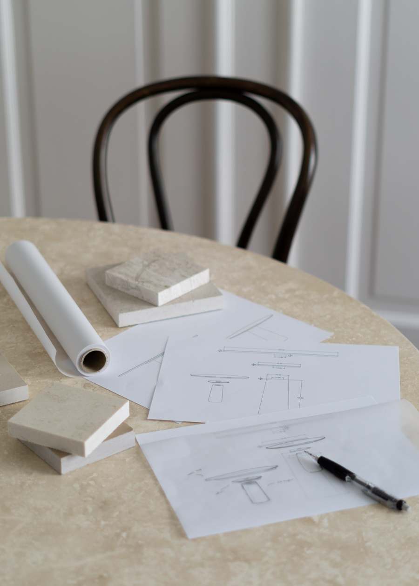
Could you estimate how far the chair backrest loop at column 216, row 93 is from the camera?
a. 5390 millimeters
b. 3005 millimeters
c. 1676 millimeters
c.
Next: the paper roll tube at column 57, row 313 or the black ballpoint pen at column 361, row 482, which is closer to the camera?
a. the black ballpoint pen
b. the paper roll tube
a.
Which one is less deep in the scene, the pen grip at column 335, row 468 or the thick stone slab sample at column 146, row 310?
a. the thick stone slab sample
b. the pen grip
b.
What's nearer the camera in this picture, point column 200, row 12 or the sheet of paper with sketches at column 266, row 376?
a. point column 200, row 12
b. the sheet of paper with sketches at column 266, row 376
b.
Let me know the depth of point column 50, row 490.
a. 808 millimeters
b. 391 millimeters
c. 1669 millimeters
a.
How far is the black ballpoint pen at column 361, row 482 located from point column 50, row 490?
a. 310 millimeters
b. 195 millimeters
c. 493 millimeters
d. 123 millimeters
a.
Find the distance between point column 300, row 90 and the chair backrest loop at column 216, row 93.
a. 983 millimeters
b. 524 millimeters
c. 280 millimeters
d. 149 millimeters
b.
